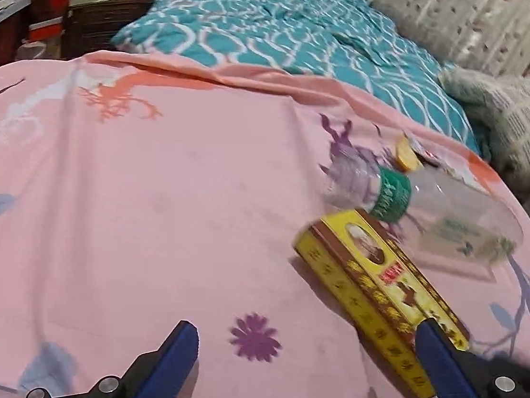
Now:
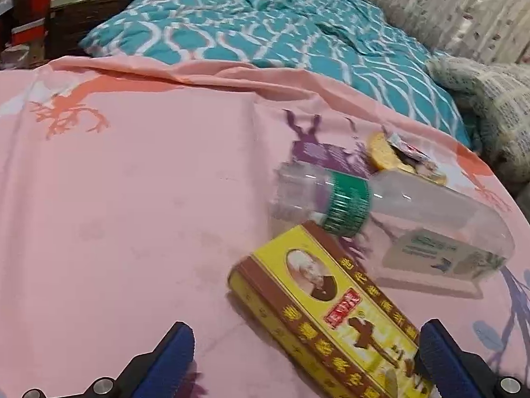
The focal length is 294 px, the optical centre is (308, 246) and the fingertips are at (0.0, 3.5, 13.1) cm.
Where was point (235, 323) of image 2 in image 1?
[301, 284]
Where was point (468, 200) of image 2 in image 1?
[485, 197]
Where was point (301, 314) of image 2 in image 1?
[361, 268]
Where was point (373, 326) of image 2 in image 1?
[415, 292]
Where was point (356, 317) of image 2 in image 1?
[402, 282]
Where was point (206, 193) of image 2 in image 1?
[265, 179]
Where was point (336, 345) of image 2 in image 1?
[390, 297]
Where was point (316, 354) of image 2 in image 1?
[374, 301]
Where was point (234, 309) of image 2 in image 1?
[298, 273]
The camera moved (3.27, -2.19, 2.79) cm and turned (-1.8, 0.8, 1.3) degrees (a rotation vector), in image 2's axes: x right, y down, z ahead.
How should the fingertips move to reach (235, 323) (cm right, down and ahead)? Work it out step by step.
Match in image 1: (301, 284)
Lens distortion: small
With the camera's turn undone = (301, 284) rotated by (1.8, -0.8, -1.3) degrees = (298, 275)
Parallax in x = 298 - 235 = 63 px
Pixels from centre = 298 - 308 = -10 px
Depth = (focal length · move right - pixels from centre · move ahead) / parallax = (294 · 3.27 - (-10) · 2.79) / 63 = (961.38 - (-27.9)) / 63 = 989.28 / 63 = 15.7 cm
Right of the camera ≈ -4.1 cm
Down from the camera ≈ 4.3 cm
From the fingertips = (right, down, depth) - fingertips = (-4.1, 4.3, 15.7) - (0.0, 3.5, 13.1) = (-4.1, 0.8, 2.6) cm
Between the fingers? no
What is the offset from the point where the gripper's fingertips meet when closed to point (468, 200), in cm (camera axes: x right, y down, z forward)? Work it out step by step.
Match in image 1: (485, 197)
Lens distortion: too large to triangulate
Depth ≈ 21.9 cm
Right of the camera ≈ 13.4 cm
Down from the camera ≈ -3.9 cm
From the fingertips = (right, down, depth) - fingertips = (13.4, -3.9, 21.9) - (0.0, 3.5, 13.1) = (13.4, -7.4, 8.8) cm
Between the fingers? no
